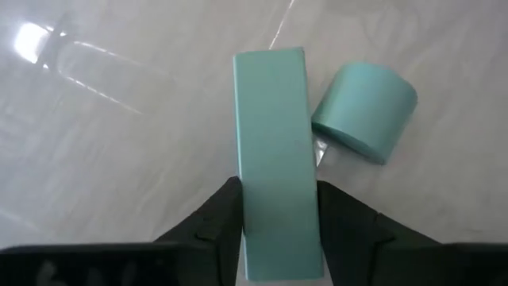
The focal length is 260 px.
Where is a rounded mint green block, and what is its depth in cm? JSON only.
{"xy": [365, 111], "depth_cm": 9.0}
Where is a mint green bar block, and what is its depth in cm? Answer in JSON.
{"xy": [270, 143], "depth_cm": 9.6}
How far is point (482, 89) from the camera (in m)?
0.100
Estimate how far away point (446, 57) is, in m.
0.103
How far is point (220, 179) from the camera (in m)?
0.107
